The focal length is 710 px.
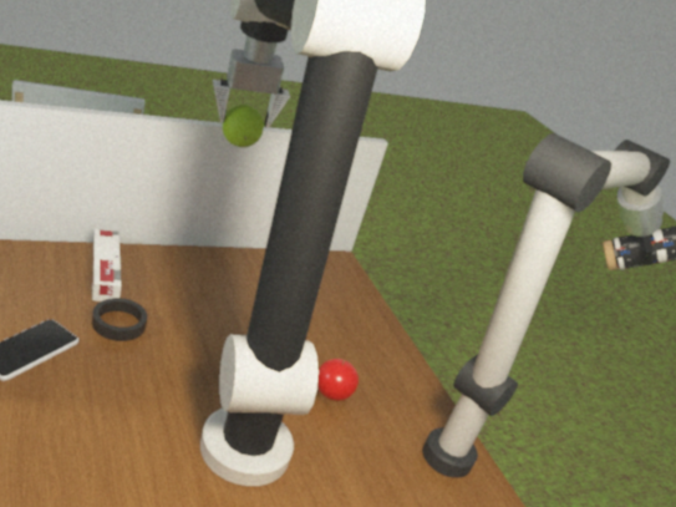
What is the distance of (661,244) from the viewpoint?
53.34 inches

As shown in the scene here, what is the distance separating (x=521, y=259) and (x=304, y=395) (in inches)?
13.29

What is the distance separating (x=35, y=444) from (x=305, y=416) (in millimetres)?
436

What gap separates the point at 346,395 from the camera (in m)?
1.218

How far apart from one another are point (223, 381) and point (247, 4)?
1.968 feet

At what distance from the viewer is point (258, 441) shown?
40.05 inches

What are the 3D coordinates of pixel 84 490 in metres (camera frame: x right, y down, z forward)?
(-0.349, 0.326, 0.937)

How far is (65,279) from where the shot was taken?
132.1 centimetres

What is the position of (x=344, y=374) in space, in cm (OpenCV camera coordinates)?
(1.1, 20.7, 121.2)

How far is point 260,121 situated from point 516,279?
0.613m

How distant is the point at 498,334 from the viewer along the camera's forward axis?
1.014m

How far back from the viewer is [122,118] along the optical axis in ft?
4.441

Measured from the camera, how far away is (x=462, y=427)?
3.718ft

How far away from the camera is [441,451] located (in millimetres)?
1160

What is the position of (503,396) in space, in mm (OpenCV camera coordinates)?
(249, 217, 1088)

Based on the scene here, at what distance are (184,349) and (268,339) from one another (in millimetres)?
363

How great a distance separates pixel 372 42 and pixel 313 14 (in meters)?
0.072

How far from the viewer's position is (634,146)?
1.180m
